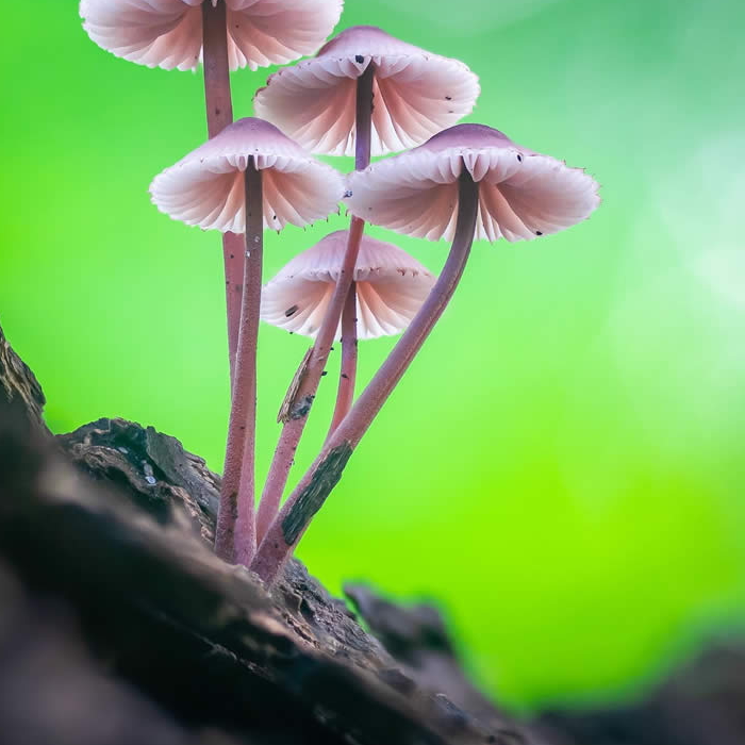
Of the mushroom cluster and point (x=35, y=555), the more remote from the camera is the mushroom cluster.
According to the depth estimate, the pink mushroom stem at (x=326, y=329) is 9.3 centimetres from the camera.
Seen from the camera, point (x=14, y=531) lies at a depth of 5.3 centimetres.
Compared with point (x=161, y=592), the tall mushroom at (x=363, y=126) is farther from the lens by 4.1 centimetres.
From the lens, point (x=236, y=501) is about 8.9 centimetres away.
